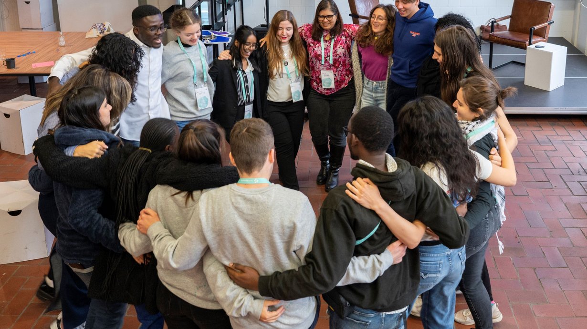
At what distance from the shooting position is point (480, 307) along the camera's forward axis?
2.65m

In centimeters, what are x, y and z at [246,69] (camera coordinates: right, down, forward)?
(-34, -69, 404)

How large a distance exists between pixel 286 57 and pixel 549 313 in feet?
8.00

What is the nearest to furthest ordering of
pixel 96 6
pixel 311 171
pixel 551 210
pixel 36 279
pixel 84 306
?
pixel 84 306, pixel 36 279, pixel 551 210, pixel 311 171, pixel 96 6

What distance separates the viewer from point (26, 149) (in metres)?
5.49

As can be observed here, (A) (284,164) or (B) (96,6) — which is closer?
(A) (284,164)

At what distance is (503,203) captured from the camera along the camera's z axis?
2.63 m

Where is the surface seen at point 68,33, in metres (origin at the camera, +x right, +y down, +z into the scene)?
(-2.72, -1.58, 6.67)

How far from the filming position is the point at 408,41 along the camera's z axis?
3.87 meters

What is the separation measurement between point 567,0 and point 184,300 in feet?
31.4

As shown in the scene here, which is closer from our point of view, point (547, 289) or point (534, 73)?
point (547, 289)

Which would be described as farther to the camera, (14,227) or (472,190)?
(14,227)

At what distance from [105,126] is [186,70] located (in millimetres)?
1360

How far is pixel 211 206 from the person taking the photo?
1777 mm

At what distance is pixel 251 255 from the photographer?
1822 millimetres

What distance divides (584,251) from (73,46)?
534 cm

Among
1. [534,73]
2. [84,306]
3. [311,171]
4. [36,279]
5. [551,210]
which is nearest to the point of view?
[84,306]

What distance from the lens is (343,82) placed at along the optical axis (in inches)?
167

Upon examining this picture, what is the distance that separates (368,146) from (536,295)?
6.66 feet

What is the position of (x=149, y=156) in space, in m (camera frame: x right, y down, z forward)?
(-0.56, -0.03, 2.15)

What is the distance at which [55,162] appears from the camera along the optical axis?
2.22m

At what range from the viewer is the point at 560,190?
4609mm

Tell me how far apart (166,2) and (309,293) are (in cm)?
712
